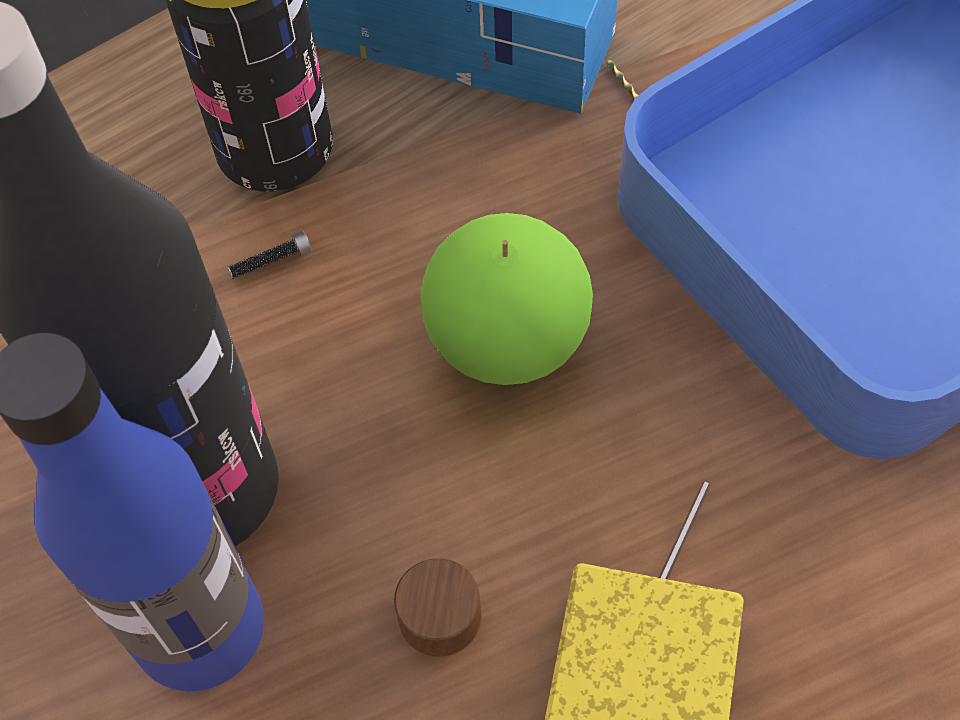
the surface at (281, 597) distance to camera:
0.615 metres.
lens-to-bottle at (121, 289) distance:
0.455 metres.
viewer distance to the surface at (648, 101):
0.680 metres.
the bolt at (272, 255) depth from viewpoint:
0.698 metres.
